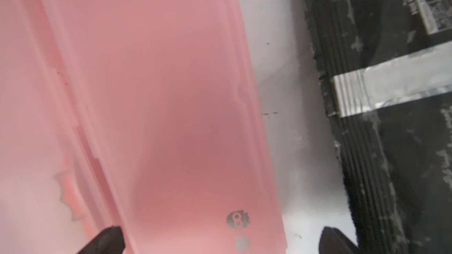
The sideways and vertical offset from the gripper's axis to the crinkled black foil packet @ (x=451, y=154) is 9.1 cm right and 3.2 cm up.
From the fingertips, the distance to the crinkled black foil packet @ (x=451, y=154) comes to 9.7 cm.
